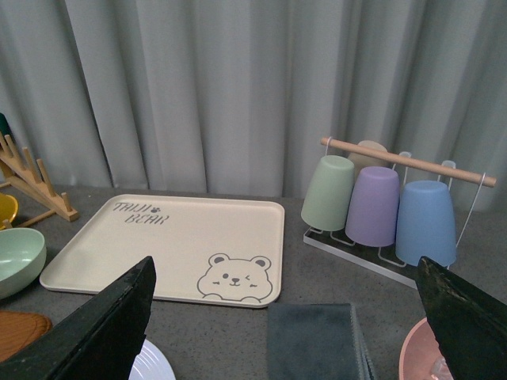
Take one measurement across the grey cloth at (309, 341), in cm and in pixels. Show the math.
Real span ≈ 11.9 cm
Edges: (267, 341), (364, 341)
Span in the image = 364 - 267 = 97 px
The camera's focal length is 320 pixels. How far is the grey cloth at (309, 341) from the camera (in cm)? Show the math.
Depth = focal length × real span / span in the image = 320 × 11.9 / 97 = 39.3 cm
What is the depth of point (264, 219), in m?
0.63
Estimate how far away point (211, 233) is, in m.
0.59
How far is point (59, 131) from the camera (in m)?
0.67
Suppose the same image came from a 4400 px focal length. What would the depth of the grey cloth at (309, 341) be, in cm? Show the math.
Depth = focal length × real span / span in the image = 4400 × 11.9 / 97 = 539.8 cm
